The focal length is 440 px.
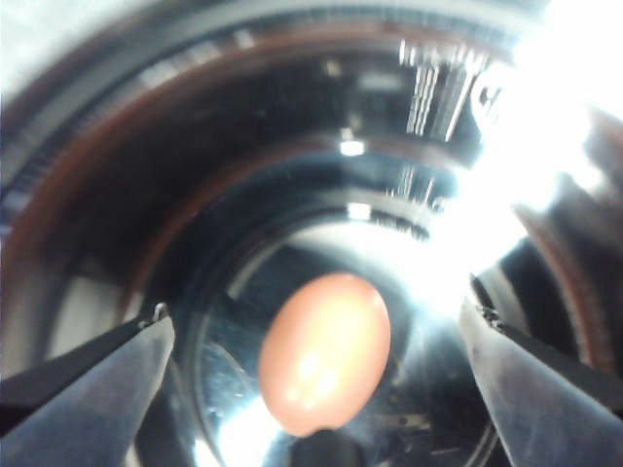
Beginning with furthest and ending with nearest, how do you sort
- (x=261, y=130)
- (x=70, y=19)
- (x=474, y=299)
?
(x=70, y=19)
(x=474, y=299)
(x=261, y=130)

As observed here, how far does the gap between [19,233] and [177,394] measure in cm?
9.1

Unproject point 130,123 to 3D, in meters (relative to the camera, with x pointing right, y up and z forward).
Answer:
(-0.061, 0.036, 0.144)

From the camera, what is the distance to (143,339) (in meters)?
0.110

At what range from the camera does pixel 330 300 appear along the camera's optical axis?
5.74 inches

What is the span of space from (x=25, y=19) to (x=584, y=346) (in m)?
0.401

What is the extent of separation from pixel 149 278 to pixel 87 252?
0.031 m

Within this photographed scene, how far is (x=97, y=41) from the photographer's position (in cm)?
13.2

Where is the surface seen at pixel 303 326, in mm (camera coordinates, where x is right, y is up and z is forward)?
(-5, -31, 143)

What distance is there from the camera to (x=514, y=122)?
147mm

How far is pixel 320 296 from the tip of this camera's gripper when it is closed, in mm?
15

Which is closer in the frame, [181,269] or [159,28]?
[159,28]

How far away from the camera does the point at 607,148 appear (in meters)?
0.130

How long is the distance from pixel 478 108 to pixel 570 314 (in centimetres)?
8.7

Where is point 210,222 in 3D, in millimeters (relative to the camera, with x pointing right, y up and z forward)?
(-48, 4, 193)

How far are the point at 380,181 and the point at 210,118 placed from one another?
8.4cm

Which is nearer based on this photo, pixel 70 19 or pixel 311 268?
pixel 311 268

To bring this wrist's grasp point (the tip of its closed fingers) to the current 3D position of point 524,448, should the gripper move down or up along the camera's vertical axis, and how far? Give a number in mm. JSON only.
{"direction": "down", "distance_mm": 25}

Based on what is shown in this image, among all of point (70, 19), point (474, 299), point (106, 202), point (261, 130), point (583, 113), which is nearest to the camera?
point (583, 113)

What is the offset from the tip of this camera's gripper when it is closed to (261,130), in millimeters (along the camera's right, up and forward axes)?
(-23, 66, 41)

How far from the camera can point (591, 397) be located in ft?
0.273

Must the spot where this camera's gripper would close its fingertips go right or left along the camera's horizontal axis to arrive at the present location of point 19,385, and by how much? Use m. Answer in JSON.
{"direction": "left", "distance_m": 0.056}

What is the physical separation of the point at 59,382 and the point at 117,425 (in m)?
0.024

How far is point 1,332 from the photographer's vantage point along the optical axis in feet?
0.402

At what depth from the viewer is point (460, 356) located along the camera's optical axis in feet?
0.645

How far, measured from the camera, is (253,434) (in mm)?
192

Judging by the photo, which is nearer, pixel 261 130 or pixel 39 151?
pixel 39 151
